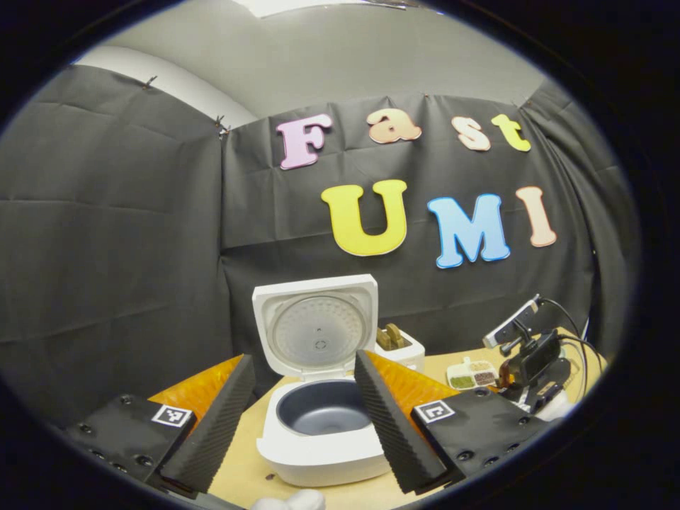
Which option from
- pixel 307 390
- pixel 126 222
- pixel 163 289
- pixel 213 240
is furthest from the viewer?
pixel 213 240

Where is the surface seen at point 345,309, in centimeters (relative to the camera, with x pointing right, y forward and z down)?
(1.4, 47.6, 13.4)

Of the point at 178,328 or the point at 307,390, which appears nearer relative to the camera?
the point at 307,390

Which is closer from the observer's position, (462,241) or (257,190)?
(462,241)

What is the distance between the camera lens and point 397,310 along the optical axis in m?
0.92

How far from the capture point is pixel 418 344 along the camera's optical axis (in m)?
0.60

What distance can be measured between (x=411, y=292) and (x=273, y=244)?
0.66 metres

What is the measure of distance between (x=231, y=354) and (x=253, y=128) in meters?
1.46

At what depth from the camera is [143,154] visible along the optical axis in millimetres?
566

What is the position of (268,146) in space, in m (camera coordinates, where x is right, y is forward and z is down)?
(-0.370, 1.068, -0.681)

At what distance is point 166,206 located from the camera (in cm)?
71.5

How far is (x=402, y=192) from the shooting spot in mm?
930

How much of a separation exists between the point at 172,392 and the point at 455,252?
1008 mm

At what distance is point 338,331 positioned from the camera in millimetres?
488

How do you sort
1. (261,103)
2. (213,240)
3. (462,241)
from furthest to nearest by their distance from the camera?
(261,103) > (213,240) > (462,241)

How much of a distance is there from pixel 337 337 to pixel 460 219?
0.77 m

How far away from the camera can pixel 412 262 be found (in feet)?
3.01

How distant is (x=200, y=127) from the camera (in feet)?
3.00

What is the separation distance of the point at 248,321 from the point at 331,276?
0.48m

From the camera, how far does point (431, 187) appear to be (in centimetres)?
91.2

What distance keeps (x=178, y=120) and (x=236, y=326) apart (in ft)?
4.18

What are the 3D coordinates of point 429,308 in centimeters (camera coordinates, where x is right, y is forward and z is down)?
(39.4, 90.0, 25.5)
